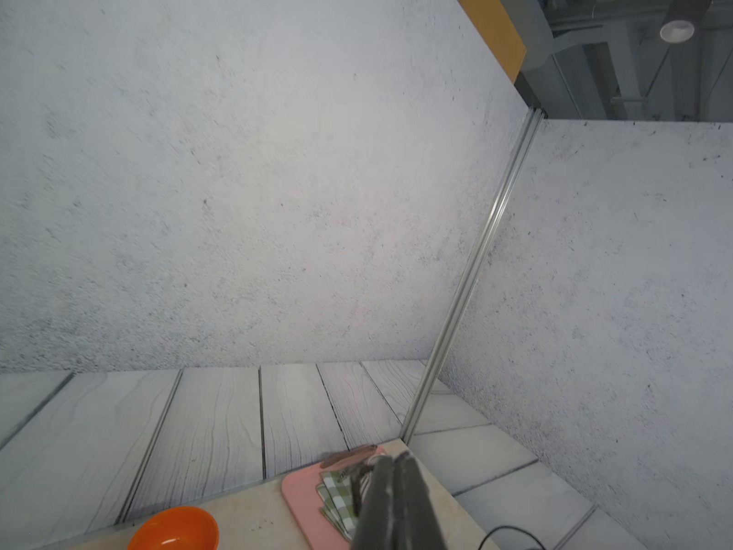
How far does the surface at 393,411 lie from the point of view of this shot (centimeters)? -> Roughly 85.3 cm.
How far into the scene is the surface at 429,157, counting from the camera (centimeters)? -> The depth is 66.1 cm.
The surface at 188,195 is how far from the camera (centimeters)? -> It's 45.6 cm away.
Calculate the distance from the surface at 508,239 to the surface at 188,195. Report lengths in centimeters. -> Best guess: 70.4 cm.
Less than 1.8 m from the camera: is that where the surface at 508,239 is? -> yes
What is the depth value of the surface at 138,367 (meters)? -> Estimated at 0.485 m.
